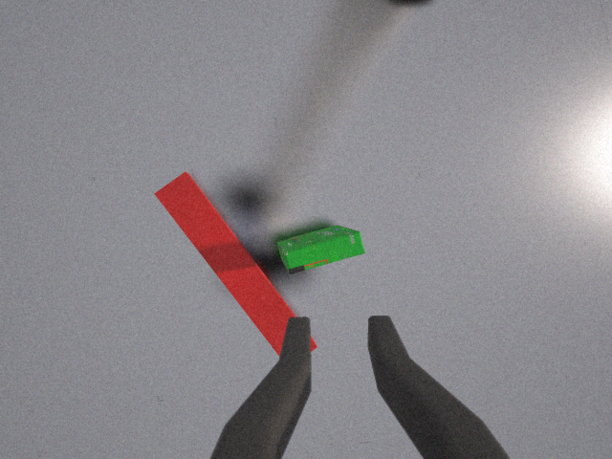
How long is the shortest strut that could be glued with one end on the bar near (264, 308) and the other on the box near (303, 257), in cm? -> 1.5
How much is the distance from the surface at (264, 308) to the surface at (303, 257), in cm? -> 6.4
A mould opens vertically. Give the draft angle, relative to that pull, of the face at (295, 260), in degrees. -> 90
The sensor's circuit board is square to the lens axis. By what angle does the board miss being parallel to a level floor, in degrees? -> 8
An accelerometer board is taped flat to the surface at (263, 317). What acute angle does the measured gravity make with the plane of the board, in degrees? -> 90
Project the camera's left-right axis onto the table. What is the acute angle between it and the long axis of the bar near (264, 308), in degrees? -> 54
